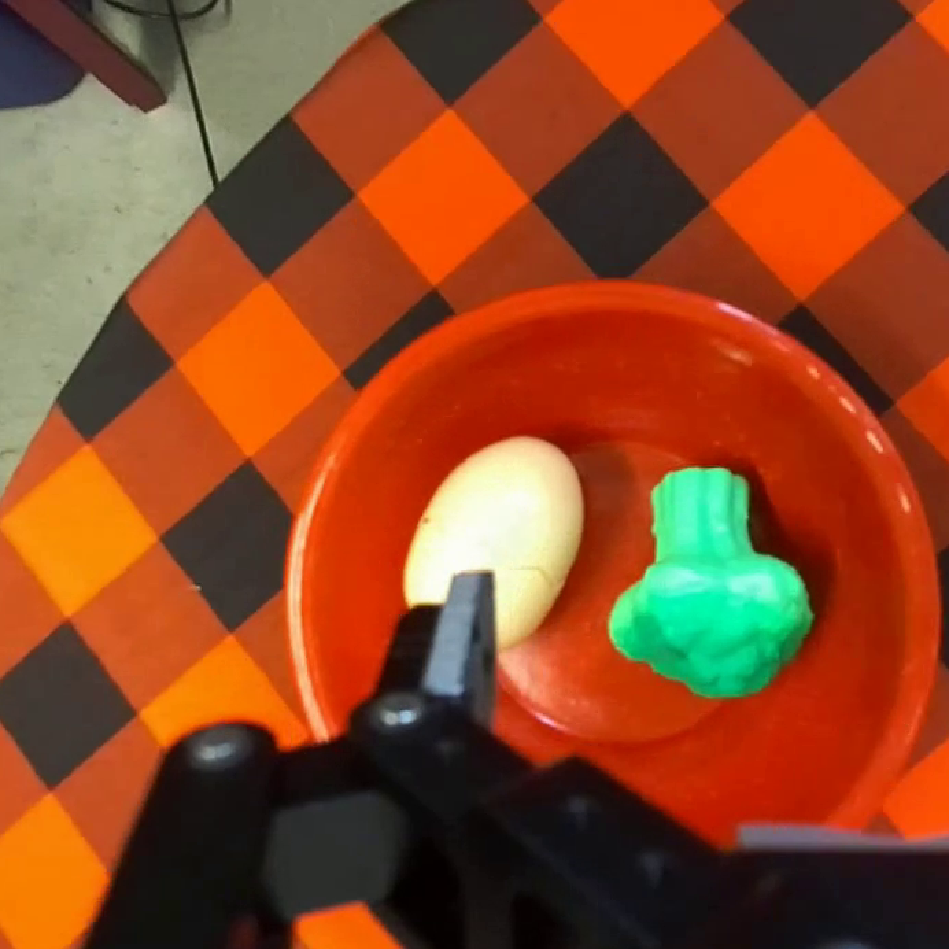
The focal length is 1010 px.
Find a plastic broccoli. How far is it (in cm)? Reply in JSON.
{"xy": [713, 619], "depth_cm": 24.4}
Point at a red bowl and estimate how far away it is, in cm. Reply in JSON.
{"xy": [621, 368], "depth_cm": 27.3}
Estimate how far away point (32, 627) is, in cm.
33.2
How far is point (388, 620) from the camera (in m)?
0.288
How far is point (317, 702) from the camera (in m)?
0.263
